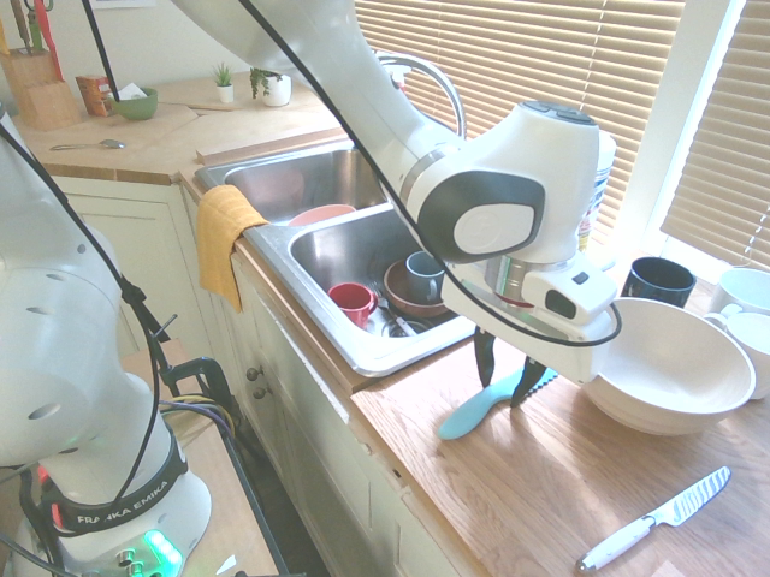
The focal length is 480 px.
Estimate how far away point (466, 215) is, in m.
0.378
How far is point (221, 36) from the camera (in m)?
0.290
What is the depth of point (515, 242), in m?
0.401
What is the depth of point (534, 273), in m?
0.447
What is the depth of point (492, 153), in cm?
38.4
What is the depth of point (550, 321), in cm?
47.4
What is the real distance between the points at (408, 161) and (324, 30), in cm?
14.6
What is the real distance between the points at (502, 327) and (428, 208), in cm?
20.6
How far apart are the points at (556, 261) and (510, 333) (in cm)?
11.0
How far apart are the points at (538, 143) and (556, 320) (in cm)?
16.9
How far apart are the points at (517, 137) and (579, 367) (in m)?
0.230
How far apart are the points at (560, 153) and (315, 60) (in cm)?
20.3
